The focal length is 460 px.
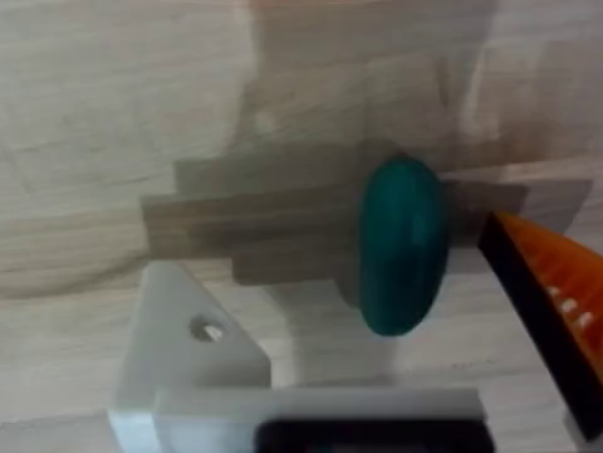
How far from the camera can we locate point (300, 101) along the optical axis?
0.139 metres

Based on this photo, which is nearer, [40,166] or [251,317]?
[40,166]

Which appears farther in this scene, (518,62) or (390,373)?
(390,373)

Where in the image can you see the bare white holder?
(185, 346)

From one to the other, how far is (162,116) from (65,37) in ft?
0.105

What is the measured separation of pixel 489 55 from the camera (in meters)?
0.141

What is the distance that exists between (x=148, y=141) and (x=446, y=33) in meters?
0.093

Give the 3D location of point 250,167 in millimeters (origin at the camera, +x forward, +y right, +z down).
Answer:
(148, -17, -19)

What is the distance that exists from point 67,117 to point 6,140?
20 mm

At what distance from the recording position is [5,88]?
0.123 m

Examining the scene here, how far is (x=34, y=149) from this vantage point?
134 millimetres

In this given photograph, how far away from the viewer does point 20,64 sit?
0.396ft

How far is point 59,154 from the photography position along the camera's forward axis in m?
0.136

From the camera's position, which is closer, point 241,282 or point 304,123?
point 304,123

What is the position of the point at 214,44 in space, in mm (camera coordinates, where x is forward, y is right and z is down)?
(126, -24, -50)

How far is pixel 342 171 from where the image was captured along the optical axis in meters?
0.154

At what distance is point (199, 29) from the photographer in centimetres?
12.4

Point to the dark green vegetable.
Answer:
[403, 246]

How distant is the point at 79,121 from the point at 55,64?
0.054ft
